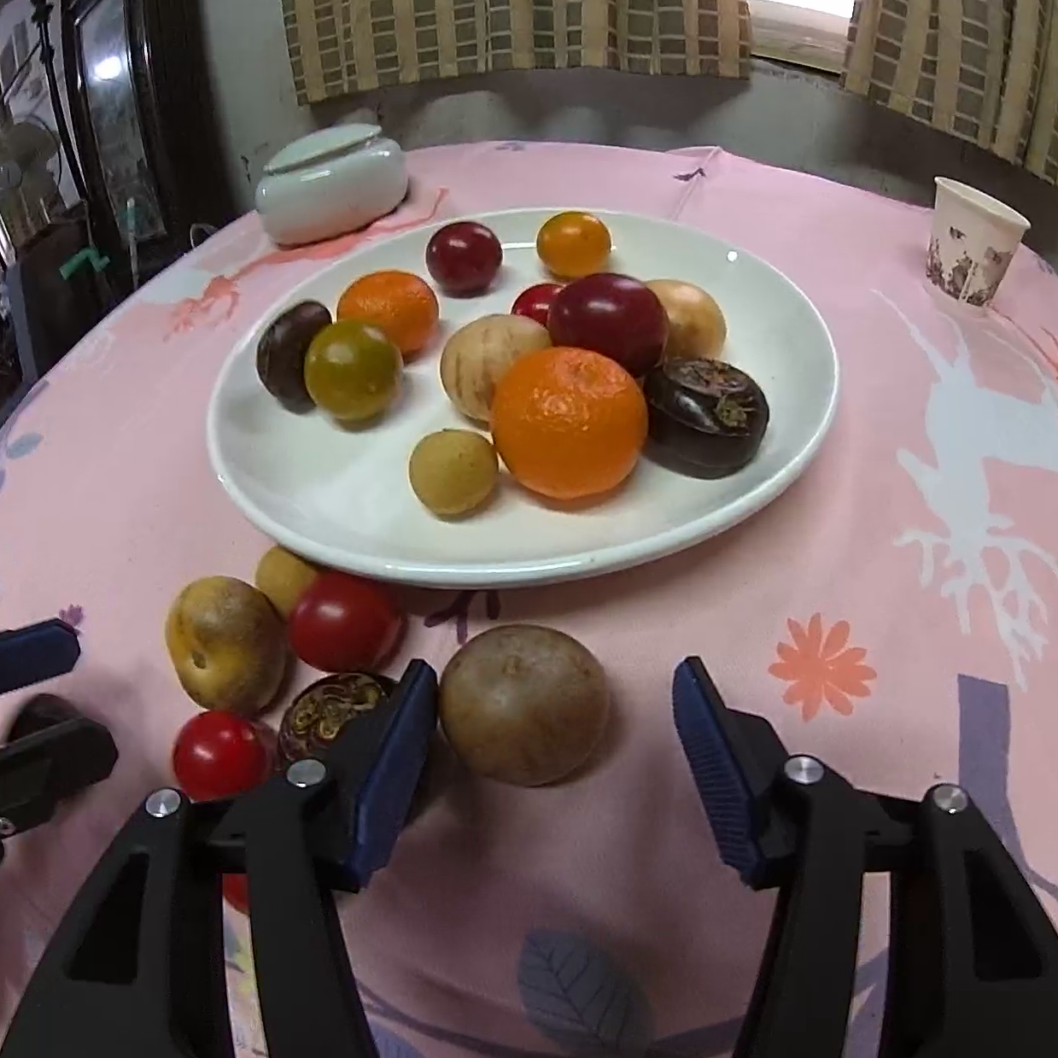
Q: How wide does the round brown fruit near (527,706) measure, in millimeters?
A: 40mm
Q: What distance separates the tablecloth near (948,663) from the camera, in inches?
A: 5.1in
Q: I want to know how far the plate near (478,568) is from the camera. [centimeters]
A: 11.9cm
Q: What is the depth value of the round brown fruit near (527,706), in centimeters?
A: 10.9cm
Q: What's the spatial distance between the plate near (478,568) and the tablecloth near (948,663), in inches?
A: 5.7in
